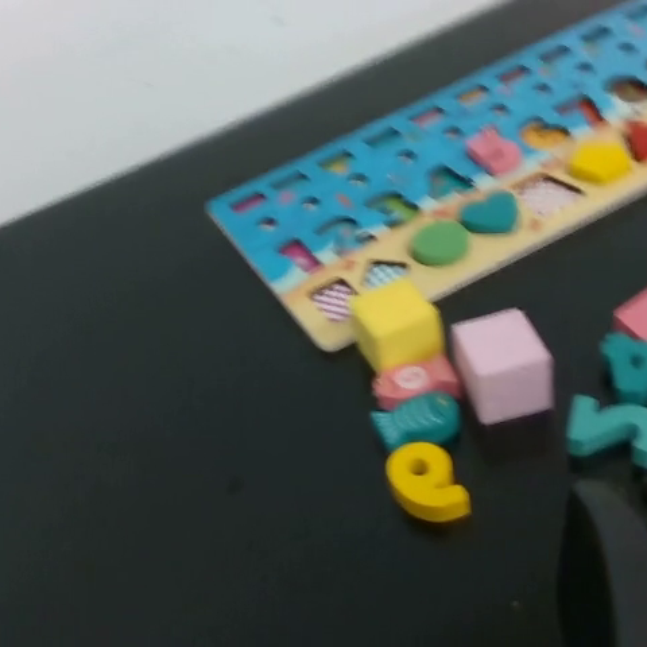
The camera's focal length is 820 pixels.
- What's the depth of the pink cube @ 503,364 in this frame? A rough figure will do.
- ~37 cm.
- Would you mind estimating how wide the pink cube @ 503,364 is? A rough figure will do.
- ~4 cm.
- The yellow cube @ 395,325 is how far from the pink cube @ 503,364? A rough figure will do.
- ~6 cm.
